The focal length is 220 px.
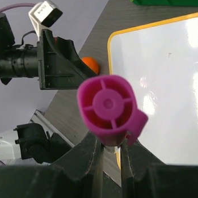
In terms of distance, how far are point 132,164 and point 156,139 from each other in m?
0.302

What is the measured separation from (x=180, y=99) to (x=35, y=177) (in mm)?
308

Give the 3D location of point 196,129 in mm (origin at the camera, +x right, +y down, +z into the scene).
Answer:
(137, 42, 302)

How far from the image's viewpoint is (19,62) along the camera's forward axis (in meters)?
0.424

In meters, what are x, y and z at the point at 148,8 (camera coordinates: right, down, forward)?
(0.150, -0.273, 0.658)

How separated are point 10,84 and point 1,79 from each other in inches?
15.57

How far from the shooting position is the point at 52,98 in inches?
36.64

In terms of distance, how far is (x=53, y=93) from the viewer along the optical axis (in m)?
0.926

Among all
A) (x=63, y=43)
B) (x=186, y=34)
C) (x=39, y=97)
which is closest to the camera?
(x=186, y=34)

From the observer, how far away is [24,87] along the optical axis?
0.862 meters

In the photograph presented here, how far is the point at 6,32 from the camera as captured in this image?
41.3 centimetres

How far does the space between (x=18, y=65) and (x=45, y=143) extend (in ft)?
0.749

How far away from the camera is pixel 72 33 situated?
2.916 ft

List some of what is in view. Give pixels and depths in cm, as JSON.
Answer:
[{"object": "marker", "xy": [107, 108], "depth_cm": 7.1}]

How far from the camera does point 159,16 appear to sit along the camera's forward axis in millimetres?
608

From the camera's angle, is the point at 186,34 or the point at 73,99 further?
the point at 73,99

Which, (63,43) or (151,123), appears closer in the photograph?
(151,123)

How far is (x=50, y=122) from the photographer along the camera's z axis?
0.794 meters
